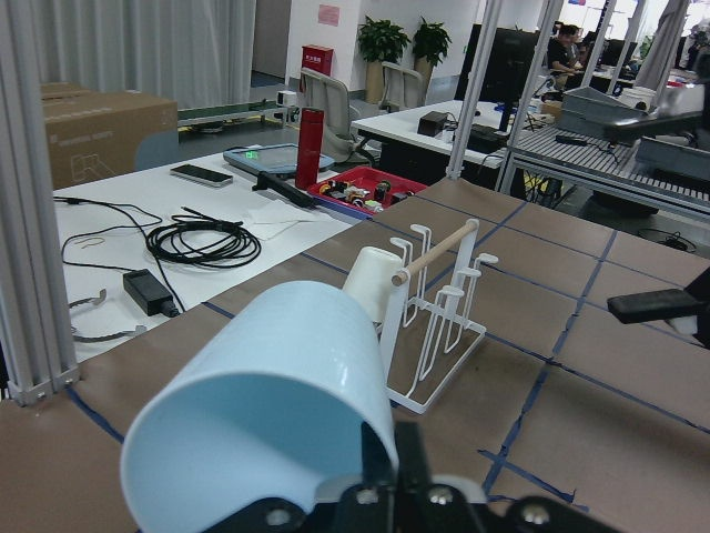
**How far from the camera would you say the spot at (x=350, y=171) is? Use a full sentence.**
The spot at (x=350, y=171) appears at a camera distance of 1539 millimeters.

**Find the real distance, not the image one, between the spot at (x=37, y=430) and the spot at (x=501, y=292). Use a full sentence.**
The actual distance between the spot at (x=37, y=430) and the spot at (x=501, y=292) is close to 738 millimeters.

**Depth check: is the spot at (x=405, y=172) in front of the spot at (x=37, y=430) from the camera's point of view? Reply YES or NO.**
NO

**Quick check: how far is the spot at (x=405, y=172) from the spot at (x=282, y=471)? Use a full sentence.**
The Euclidean distance from the spot at (x=405, y=172) to the spot at (x=282, y=471) measures 2138 millimeters.

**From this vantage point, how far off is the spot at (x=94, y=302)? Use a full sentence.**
From the viewpoint of this photo, the spot at (x=94, y=302) is 865 millimeters away.

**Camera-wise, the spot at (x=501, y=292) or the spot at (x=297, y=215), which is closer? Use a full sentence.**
Of the spot at (x=297, y=215) and the spot at (x=501, y=292), the one nearer the lens is the spot at (x=501, y=292).

